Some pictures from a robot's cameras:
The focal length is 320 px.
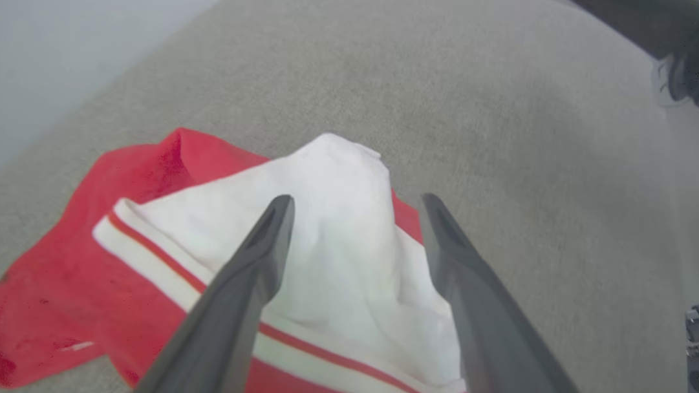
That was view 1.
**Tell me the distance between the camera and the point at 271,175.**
14.8 centimeters

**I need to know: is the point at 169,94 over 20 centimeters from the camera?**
Yes

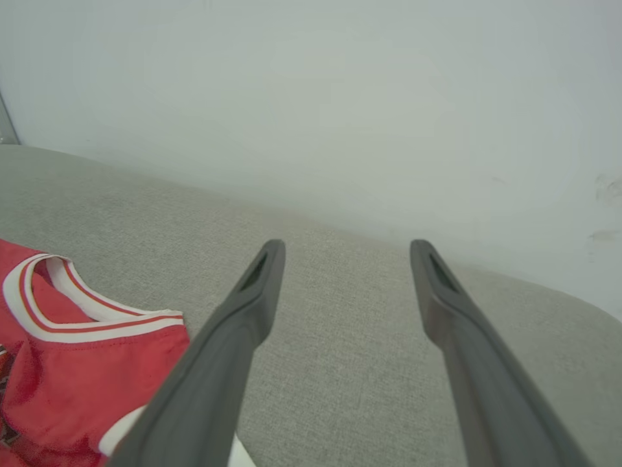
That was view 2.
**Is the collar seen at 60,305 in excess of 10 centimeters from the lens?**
Yes

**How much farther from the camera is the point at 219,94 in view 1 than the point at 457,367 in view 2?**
20.1 centimeters

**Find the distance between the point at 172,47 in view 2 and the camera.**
61.4 centimeters

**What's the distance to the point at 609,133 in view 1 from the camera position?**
25.5 centimeters

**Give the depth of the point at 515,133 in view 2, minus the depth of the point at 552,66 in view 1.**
16.8 centimeters

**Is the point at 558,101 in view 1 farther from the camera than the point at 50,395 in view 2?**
Yes

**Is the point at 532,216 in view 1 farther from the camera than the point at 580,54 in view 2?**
No

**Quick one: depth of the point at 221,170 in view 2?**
71.7 centimeters

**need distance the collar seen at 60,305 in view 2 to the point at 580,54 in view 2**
66.0 centimeters

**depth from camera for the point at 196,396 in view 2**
6.3 centimeters

